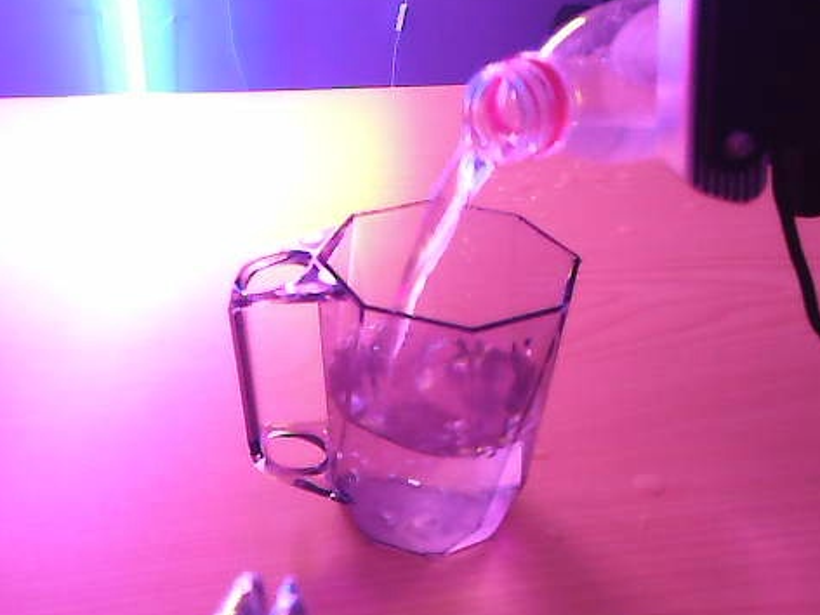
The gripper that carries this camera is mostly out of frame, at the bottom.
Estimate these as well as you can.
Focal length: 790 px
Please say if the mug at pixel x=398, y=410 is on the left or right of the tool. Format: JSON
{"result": "right"}
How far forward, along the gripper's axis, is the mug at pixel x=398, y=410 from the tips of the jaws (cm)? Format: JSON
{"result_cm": 12.7}
